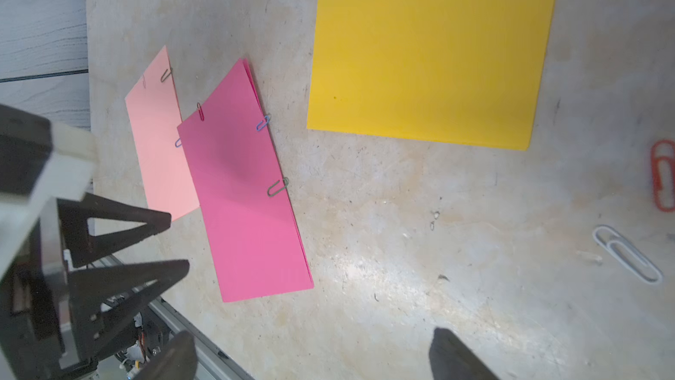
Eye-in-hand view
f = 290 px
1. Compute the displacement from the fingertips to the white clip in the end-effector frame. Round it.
right by 0.14 m, up by 0.00 m, forward by 0.04 m
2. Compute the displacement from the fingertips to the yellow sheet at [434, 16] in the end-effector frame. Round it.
right by 0.07 m, up by 0.09 m, forward by 0.13 m
